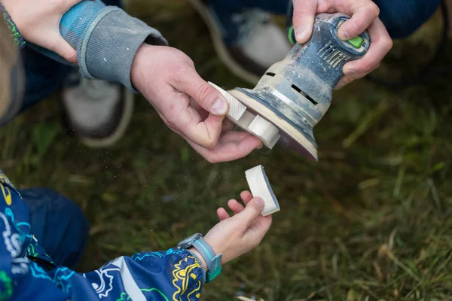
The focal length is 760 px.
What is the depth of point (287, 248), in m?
1.12
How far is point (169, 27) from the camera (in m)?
1.38
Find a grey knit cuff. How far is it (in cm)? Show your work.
Location: (114, 45)
Edge pixels: (82, 75), (142, 21)
Size in pixels = √((142 − 82)² + (75 − 21)²) = 81 px
Actual size ≈ 9.6 cm
Depth = focal length × actual size / size in pixels = 760 × 9.6 / 81 = 90.1 cm
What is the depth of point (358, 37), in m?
0.88
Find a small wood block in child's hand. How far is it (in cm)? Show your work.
Location: (262, 189)
Edge pixels: (251, 168), (273, 212)
Size in pixels = √((273 − 251)² + (212 − 168)²) = 49 px
Actual size ≈ 6.0 cm
Depth = focal length × actual size / size in pixels = 760 × 6.0 / 49 = 93.1 cm
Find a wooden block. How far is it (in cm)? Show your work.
Location: (250, 120)
Edge pixels: (209, 83), (276, 142)
Size in pixels = √((276 − 209)² + (142 − 83)²) = 89 px
Actual size ≈ 10.1 cm
Depth = focal length × actual size / size in pixels = 760 × 10.1 / 89 = 86.2 cm
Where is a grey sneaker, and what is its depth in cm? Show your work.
Location: (96, 110)
Edge pixels: (66, 83), (123, 134)
Size in pixels = √((123 − 66)² + (134 − 83)²) = 76 px
Actual size ≈ 12.1 cm
Depth = focal length × actual size / size in pixels = 760 × 12.1 / 76 = 121.0 cm
